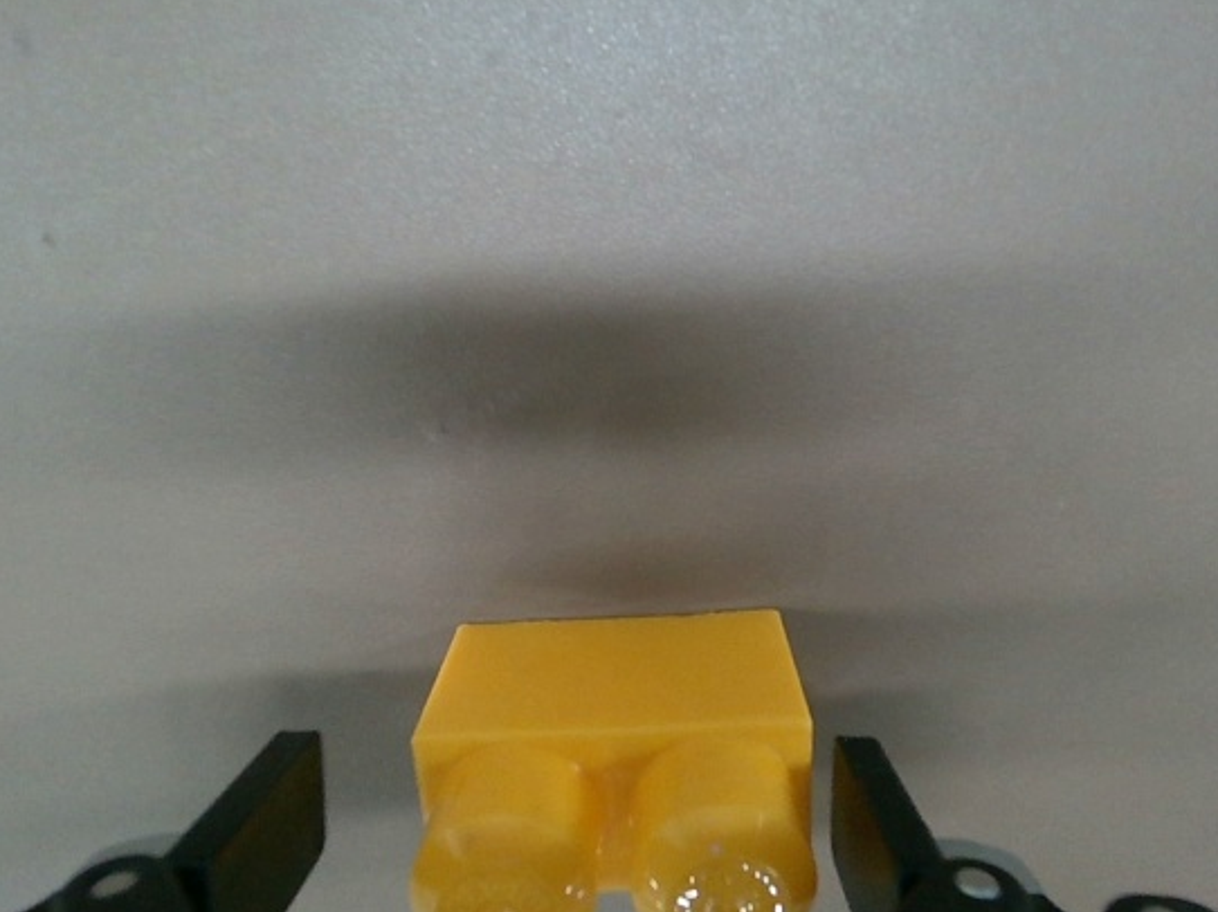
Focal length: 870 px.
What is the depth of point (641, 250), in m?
0.150
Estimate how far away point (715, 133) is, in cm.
14.5
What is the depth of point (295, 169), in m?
0.146
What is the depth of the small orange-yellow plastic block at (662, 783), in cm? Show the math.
Physical span ~ 6.1 cm
Endpoints: (419, 783), (807, 783)
Apparent span = 807 - 419 = 388 px
Distance = focal length * physical span / apparent span = 870 * 6.1 / 388 = 13.7 cm
